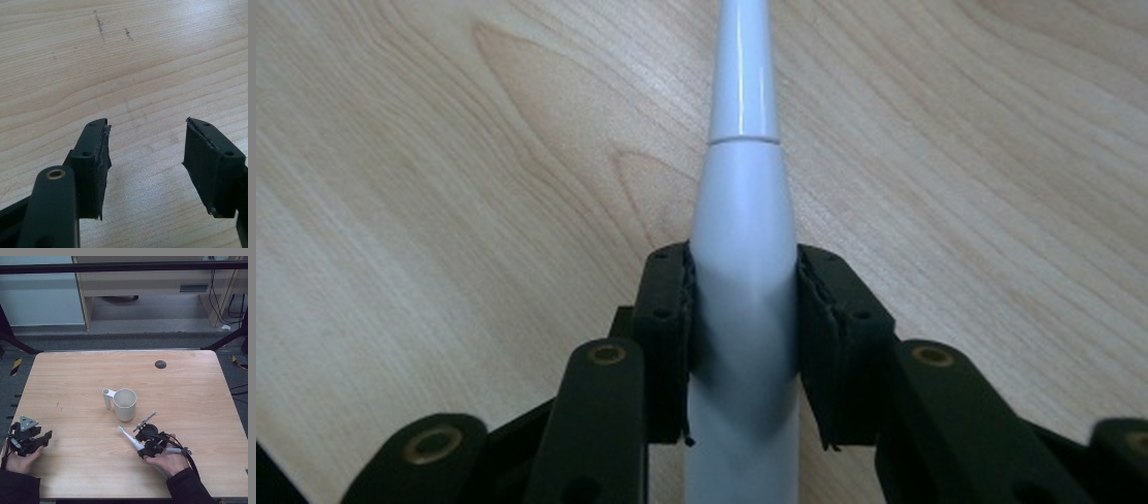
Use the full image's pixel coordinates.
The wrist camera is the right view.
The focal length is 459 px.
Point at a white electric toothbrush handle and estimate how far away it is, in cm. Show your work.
Position in the image: (745, 315)
Endpoints: (692, 252), (795, 252)
Size in the image = 795 - 692 = 103 px
Real size: about 2.1 cm
Distance from the camera = focal length * real size / size in the image = 459 * 2.1 / 103 = 9.4 cm
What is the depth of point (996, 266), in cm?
11.6
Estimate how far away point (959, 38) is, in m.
0.12
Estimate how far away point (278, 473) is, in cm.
12.8
